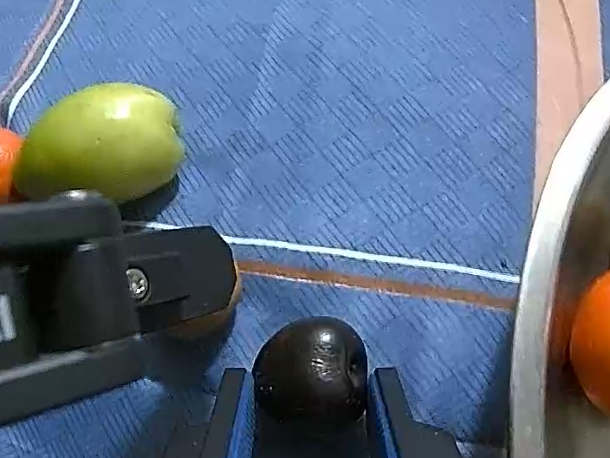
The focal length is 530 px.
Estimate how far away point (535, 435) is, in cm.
9.6
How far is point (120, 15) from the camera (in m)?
0.195
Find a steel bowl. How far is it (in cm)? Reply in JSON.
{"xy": [559, 190], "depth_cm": 11.5}
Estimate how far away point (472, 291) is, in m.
0.140
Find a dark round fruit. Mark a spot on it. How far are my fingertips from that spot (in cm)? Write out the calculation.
Where the fingertips would meet: at (308, 393), depth: about 12.9 cm
Dark round fruit: at (309, 369), depth: about 11.7 cm
Forward = object depth - fingertip depth = 11.7 - 12.9 = -1.2 cm
Right of the fingertips: about 0.0 cm
Down from the fingertips: about -0.9 cm
Total distance = sqrt(forward^2 + right^2 + down^2) = sqrt((-1.2)^2 + 0.0^2 + (-0.9)^2) = 1.5 cm
